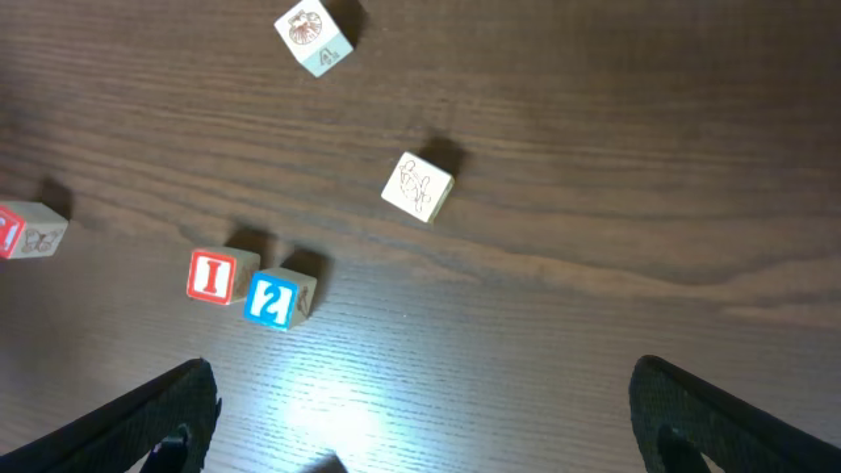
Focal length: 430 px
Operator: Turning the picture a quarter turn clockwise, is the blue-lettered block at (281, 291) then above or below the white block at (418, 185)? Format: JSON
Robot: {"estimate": "above"}
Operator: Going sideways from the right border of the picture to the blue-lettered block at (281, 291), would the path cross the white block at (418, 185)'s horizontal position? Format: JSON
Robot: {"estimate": "yes"}
